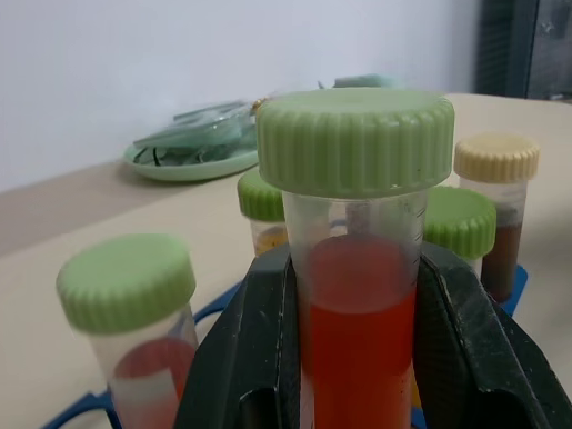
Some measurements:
Query: Quick check: how far is point (74, 326) from point (513, 148)? [millimetres]
Result: 166
Query: What's the distance from my viewpoint to point (505, 146)? [millimetres]
Result: 173
Query: Give a pixel on a green cap, and its distance along the optical axis in millimetres. Don't guess: give 'skip' if it isn't shown.
Result: (355, 149), 59 mm
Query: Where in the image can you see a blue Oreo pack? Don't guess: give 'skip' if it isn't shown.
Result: skip
